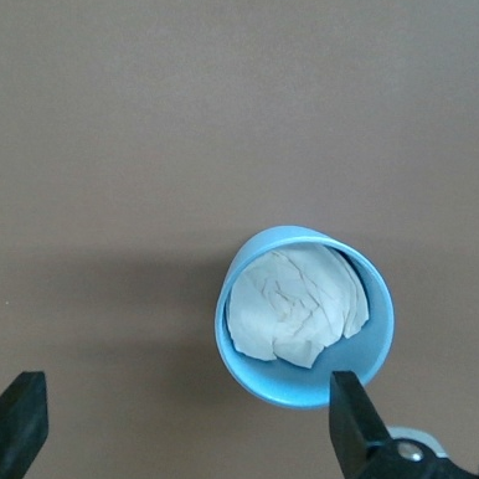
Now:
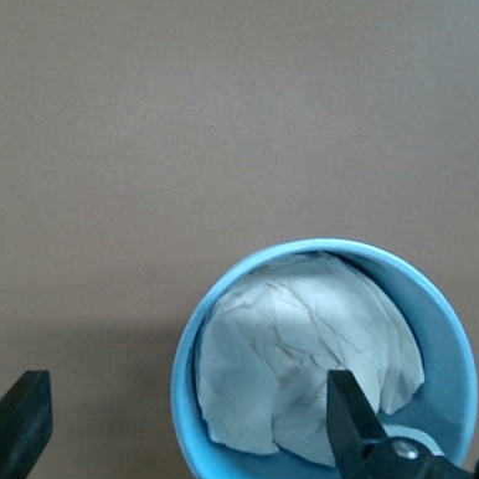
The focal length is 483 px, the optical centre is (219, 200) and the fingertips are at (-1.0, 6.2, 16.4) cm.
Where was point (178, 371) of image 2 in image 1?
[218, 311]
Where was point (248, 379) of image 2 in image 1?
[259, 315]
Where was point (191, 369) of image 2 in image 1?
[224, 308]
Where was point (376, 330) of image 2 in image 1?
[343, 285]
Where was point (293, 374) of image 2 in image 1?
[288, 311]
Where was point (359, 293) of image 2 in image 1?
[329, 260]
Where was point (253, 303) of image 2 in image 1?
[263, 266]
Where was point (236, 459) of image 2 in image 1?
[251, 362]
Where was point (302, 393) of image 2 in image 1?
[293, 324]
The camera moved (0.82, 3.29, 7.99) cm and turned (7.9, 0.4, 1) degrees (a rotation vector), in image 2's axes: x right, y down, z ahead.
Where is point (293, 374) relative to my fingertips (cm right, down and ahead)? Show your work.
In image 1: (288, 311)
Lens distortion: small
With the camera's turn undone = (288, 311) rotated by (-7.9, -0.4, -1) degrees = (290, 382)
Shift in y = 382 - 374 = 8 px, too small to triangulate
Depth by eye ≈ 15.8 cm
Right of the camera = (x - centre x) × depth / focal length = (293 - 219) × 15.8 / 483 = 2.4 cm
Down from the camera = (y - centre y) × depth / focal length = (374 - 200) × 15.8 / 483 = 5.7 cm
From the fingertips = (right, down, depth) - fingertips = (2.4, 5.7, 15.8) - (-1.0, 6.2, 16.4) = (3.4, -0.5, -0.6) cm
Would the fingertips close on that exact spot? maybe
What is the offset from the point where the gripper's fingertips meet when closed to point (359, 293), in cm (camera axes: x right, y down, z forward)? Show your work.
In image 1: (329, 260)
Lens distortion: small
With the camera's turn undone = (329, 260) rotated by (-7.9, -0.4, -1) degrees = (330, 327)
Shift in y = 327 - 293 = 34 px
Pixels from centre = 327 - 200 = 127 px
Depth = (focal length × move down - pixels from centre × move ahead) / shift = (483 × 3.29 - 127 × 7.99) / 34 = (1589.07 - 1014.73) / 34 = 574.34 / 34 = 16.9 cm
Right of the camera = (x - centre x) × depth / focal length = (359 - 219) × 16.9 / 483 = 4.9 cm
Down from the camera = (y - centre y) × depth / focal length = (293 - 200) × 16.9 / 483 = 3.3 cm
From the fingertips = (right, down, depth) - fingertips = (4.9, 3.3, 16.9) - (-1.0, 6.2, 16.4) = (5.9, -2.9, 0.5) cm
Would the fingertips close on that exact spot? no
